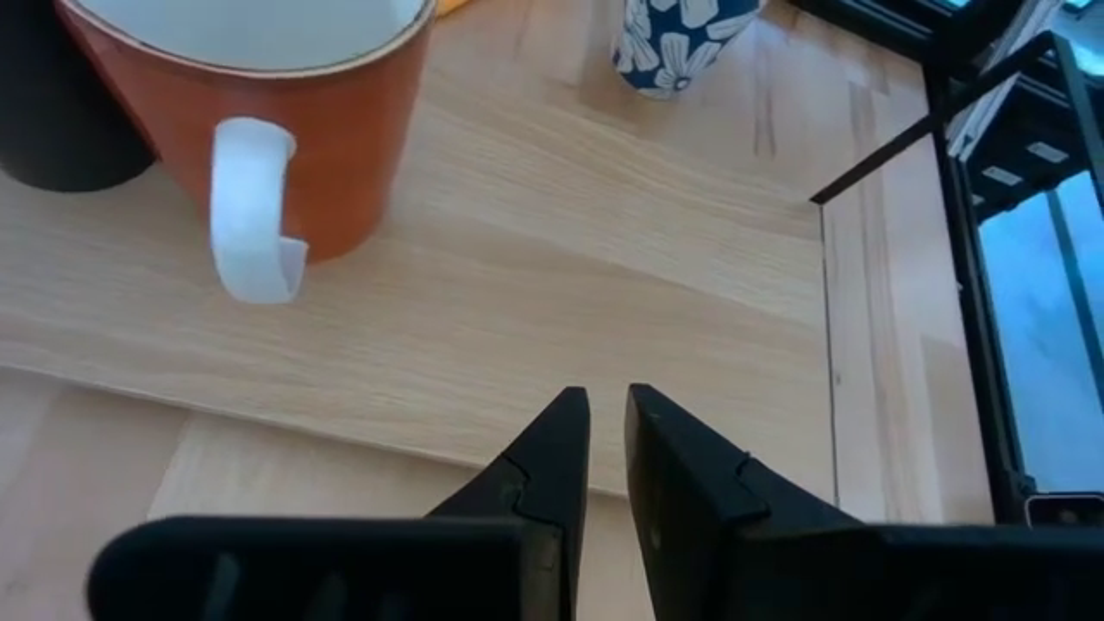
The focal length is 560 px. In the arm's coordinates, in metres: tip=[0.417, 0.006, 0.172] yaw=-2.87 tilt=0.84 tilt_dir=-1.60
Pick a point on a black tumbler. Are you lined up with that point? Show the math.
Black tumbler: pixel (75, 149)
Going straight down, the gripper lands at: (481, 498)
Error right in the image ≈ -0.157 m
Error up in the image ≈ 0.106 m
Image right, in the arm's axes = (cos(yaw), sin(yaw)) = (cos(-2.87), sin(-2.87)) = (-0.963, -0.268)
Image up, in the arm's axes = (-sin(yaw), cos(yaw)) = (0.268, -0.963)
Move = error right * image right + error up * image up = -0.157 * (-0.963, -0.268) + 0.106 * (0.268, -0.963) = (0.180, -0.060) m
New position = tip + move = (0.417, 0.006) + (0.180, -0.060) = (0.597, -0.054) m
Distance to move = sqrt(0.180^2 + (-0.060)^2) = 0.190 m
Lined up (within 0.02 m)? 0.190 >= 0.02, so no
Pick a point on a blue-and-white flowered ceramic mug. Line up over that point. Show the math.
Blue-and-white flowered ceramic mug: pixel (677, 31)
Going straight down, the gripper lands at: (481, 498)
Error right in the image ≈ 0.100 m
Error up in the image ≈ 0.275 m
Image right, in the arm's axes = (cos(yaw), sin(yaw)) = (cos(-2.87), sin(-2.87)) = (-0.963, -0.268)
Image up, in the arm's axes = (-sin(yaw), cos(yaw)) = (0.268, -0.963)
Move = error right * image right + error up * image up = 0.100 * (-0.963, -0.268) + 0.275 * (0.268, -0.963) = (-0.023, -0.292) m
New position = tip + move = (0.417, 0.006) + (-0.023, -0.292) = (0.394, -0.286) m
Distance to move = sqrt((-0.023)^2 + (-0.292)^2) = 0.293 m
Lined up before moving (within 0.02 m)? 0.293 >= 0.02, so no
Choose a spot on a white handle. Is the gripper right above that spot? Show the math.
White handle: pixel (259, 257)
Going straight down, the gripper lands at: (481, 498)
Error right in the image ≈ -0.077 m
Error up in the image ≈ 0.042 m
Image right, in the arm's axes = (cos(yaw), sin(yaw)) = (cos(-2.87), sin(-2.87)) = (-0.963, -0.268)
Image up, in the arm's axes = (-sin(yaw), cos(yaw)) = (0.268, -0.963)
Move = error right * image right + error up * image up = -0.077 * (-0.963, -0.268) + 0.042 * (0.268, -0.963) = (0.085, -0.020) m
New position = tip + move = (0.417, 0.006) + (0.085, -0.020) = (0.502, -0.014) m
Distance to move = sqrt(0.085^2 + (-0.020)^2) = 0.087 m
Lined up (within 0.02 m)? 0.087 >= 0.02, so no
